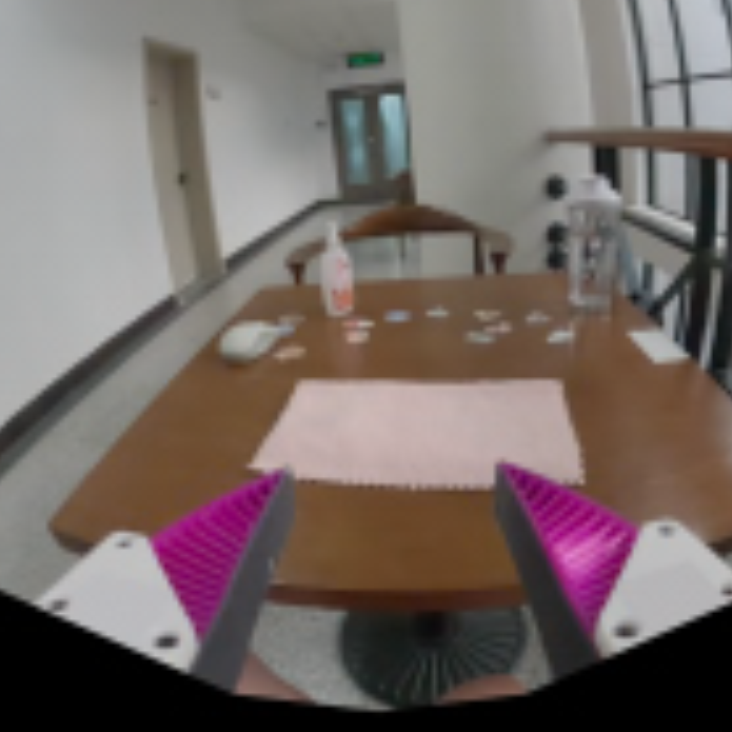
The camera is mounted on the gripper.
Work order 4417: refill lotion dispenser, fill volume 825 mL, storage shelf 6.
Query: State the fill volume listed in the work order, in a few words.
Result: 825 mL
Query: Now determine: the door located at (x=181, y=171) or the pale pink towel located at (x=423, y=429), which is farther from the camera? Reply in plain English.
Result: The door is more distant.
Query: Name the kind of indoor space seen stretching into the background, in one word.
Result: Hallway
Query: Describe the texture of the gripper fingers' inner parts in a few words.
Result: Ribbed, with parallel ridges
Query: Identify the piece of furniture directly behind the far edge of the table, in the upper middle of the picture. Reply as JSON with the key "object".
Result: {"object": "chair"}
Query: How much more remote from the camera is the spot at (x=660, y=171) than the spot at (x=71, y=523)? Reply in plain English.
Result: The spot at (x=660, y=171) sits 4375 mm further back.
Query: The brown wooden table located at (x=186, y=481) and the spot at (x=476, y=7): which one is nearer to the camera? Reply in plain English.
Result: The brown wooden table located at (x=186, y=481), I think.
